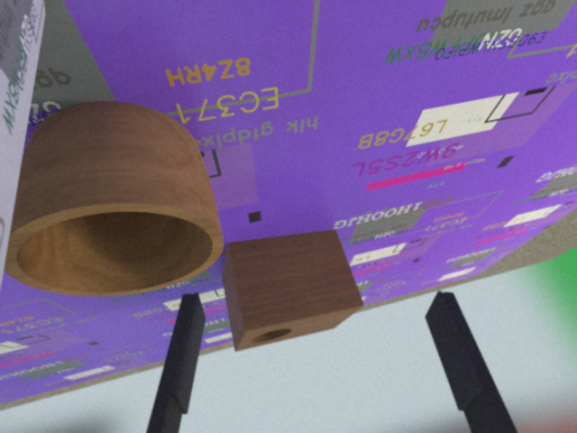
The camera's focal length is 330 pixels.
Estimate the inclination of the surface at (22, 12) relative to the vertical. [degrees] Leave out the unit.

0

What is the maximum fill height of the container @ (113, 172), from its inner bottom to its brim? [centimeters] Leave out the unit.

4

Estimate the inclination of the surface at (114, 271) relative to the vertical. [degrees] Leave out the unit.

1

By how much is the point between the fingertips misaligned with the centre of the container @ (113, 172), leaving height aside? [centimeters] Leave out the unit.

6

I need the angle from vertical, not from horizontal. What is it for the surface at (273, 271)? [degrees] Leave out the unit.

0

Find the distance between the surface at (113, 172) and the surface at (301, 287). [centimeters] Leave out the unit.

14

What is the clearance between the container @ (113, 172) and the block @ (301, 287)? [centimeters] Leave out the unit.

6

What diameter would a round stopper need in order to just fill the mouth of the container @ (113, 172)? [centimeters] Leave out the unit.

6

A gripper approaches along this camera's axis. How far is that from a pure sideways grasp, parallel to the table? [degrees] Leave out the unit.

29

